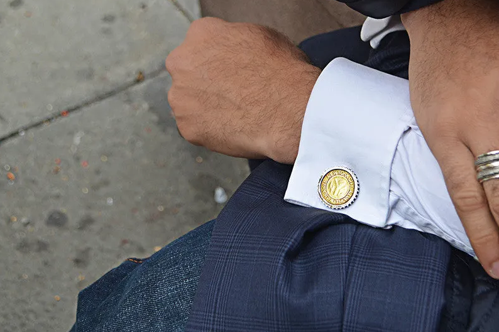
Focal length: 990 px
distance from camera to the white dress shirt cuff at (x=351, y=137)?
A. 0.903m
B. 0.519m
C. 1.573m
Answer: B.
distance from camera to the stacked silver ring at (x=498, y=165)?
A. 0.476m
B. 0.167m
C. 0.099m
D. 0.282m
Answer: A.
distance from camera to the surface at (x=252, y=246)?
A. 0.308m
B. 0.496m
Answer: B.
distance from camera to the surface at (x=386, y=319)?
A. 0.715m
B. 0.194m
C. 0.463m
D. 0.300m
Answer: C.
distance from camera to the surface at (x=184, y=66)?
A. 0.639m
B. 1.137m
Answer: A.
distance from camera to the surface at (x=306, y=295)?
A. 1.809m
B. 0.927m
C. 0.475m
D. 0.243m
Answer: C.
